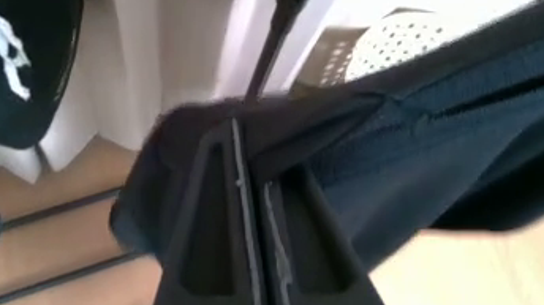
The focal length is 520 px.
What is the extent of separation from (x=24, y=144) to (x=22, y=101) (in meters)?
0.133

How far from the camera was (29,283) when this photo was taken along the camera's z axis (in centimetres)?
111.0

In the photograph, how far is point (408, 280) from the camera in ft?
4.353

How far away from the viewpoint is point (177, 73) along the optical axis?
1.066m

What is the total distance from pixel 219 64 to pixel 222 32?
9.7 cm

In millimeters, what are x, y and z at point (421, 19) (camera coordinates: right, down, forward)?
(328, -298, 1204)

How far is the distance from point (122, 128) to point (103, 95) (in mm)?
149

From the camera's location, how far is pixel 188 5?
2.847 feet

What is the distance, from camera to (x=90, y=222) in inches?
47.19

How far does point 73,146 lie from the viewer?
115.1cm

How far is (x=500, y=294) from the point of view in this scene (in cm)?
136.9

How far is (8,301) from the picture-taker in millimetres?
1083

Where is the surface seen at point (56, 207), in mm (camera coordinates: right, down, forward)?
(-519, 131, 1182)

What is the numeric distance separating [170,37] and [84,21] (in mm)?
217

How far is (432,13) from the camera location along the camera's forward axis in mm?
1173

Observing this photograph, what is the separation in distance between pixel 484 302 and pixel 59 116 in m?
1.112

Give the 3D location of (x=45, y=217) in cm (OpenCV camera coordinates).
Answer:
(-54.3, 15.4, 117.3)
